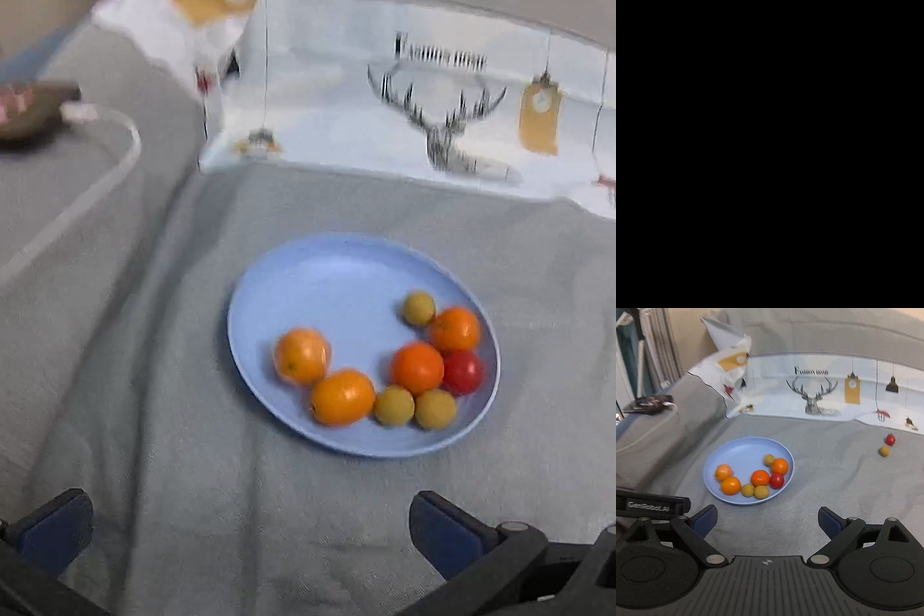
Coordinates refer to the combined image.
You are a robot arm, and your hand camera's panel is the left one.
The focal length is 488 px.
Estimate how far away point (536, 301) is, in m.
0.386
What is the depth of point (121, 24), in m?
0.354
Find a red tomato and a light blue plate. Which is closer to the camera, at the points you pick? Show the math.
Red tomato: pixel (462, 372), depth ~ 31.1 cm
Light blue plate: pixel (319, 282), depth ~ 37.4 cm
Depths: 31.1 < 37.4
Answer: red tomato
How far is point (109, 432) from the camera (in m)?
0.299
